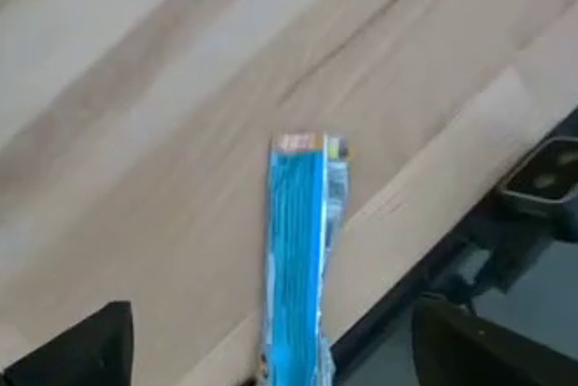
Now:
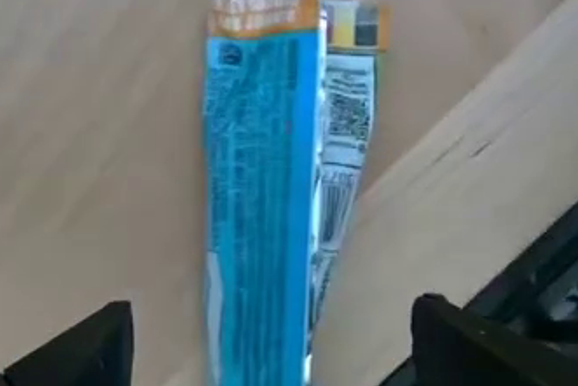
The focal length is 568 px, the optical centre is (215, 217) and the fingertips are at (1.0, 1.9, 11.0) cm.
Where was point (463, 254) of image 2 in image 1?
[390, 258]
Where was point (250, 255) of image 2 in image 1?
[291, 252]
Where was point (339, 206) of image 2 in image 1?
[332, 231]
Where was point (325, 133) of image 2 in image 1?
[326, 197]
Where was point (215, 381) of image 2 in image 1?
[270, 318]
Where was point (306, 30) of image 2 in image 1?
[317, 150]
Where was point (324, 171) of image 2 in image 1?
[326, 214]
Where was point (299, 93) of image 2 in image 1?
[315, 178]
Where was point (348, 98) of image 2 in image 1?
[335, 182]
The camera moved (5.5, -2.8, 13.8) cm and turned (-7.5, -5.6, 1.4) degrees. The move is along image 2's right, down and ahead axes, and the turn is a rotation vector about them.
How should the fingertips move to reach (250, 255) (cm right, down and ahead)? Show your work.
In image 1: (291, 252)
Lens distortion: small
Corrected for the turn = (291, 252) rotated by (7.5, 5.6, -1.4) degrees = (349, 175)
Disparity in x = 349 - 250 = 99 px
Pixels from centre = 349 - 215 = 134 px
Depth = (focal length * move right - pixels from centre * move ahead) / disparity = (568 * 5.5 - 134 * 13.8) / 99 = (3124 - 1849.2) / 99 = 1274.8 / 99 = 12.9 cm
Right of the camera = (x - centre x) * depth / focal length = (250 - 215) * 12.9 / 568 = 0.8 cm
Down from the camera = (y - centre y) * depth / focal length = (255 - 217) * 12.9 / 568 = 0.9 cm
From the fingertips = (right, down, depth) - fingertips = (0.8, 0.9, 12.9) - (1.0, 1.9, 11.0) = (-0.2, -1.0, 1.9) cm
Would closing now pinch that exact spot? no
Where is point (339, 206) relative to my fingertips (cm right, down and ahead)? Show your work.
In image 1: (332, 231)
Lens distortion: small
Corrected for the turn = (332, 231) rotated by (7.5, 5.6, -1.4) degrees = (392, 152)
Disparity in y = 152 - 206 = -54 px
Pixels from centre = 152 - 217 = -65 px
Depth = (focal length * move down - pixels from centre * move ahead) / disparity = (568 * (-2.8) - (-65) * 13.8) / (-54) = (-1590.4 - (-897)) / (-54) = -693.4 / (-54) = 12.8 cm
Right of the camera = (x - centre x) * depth / focal length = (339 - 215) * 12.8 / 568 = 2.8 cm
Down from the camera = (y - centre y) * depth / focal length = (206 - 217) * 12.8 / 568 = -0.2 cm
From the fingertips = (right, down, depth) - fingertips = (2.8, -0.2, 12.8) - (1.0, 1.9, 11.0) = (1.8, -2.1, 1.8) cm
Would closing now pinch that exact spot? no
